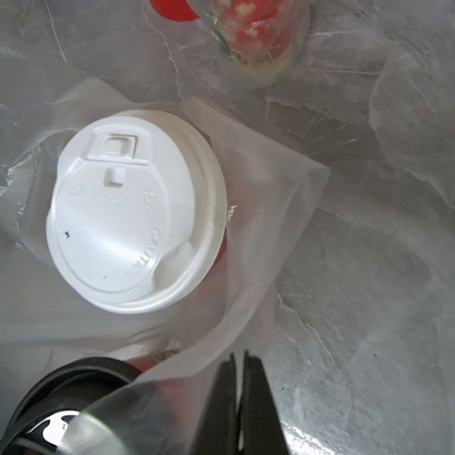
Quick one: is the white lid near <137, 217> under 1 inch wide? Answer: No
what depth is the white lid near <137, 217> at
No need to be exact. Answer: Estimated at 15 centimetres.
